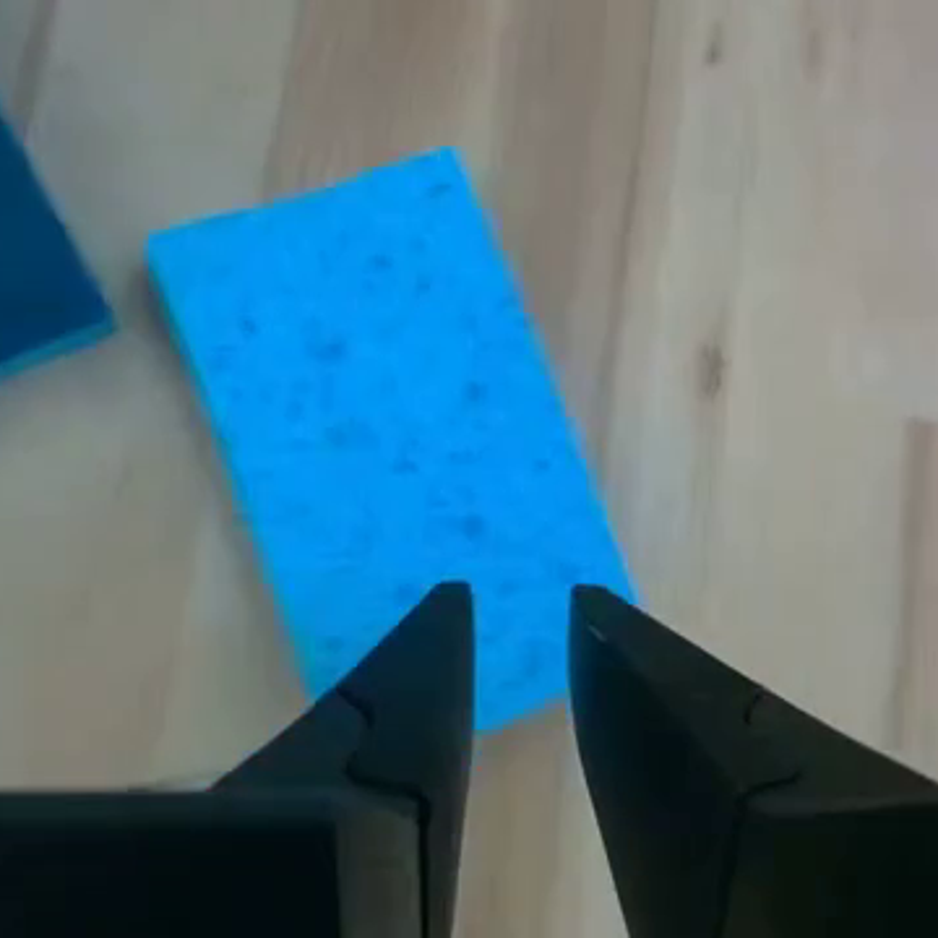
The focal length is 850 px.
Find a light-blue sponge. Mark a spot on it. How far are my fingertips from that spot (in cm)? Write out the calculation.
Where the fingertips would meet: at (523, 615), depth ≈ 10.9 cm
Light-blue sponge: at (386, 415), depth ≈ 16.7 cm
Forward = object depth − fingertip depth = 16.7 − 10.9 = 5.8 cm
Right of the fingertips ≈ -2.1 cm
Down from the fingertips ≈ -2.9 cm
Straight-line distance = √(forward² + right² + down²) = √(5.8² + (-2.1)² + (-2.9)²) = 6.8 cm
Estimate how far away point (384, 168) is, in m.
0.17
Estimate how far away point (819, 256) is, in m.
0.20
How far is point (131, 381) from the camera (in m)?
0.18
